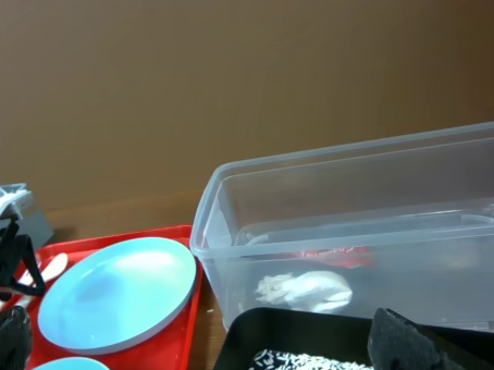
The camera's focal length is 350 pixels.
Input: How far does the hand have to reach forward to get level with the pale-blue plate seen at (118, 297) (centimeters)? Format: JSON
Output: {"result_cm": 25.0}
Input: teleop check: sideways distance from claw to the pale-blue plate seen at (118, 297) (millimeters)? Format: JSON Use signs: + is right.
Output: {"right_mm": -97}
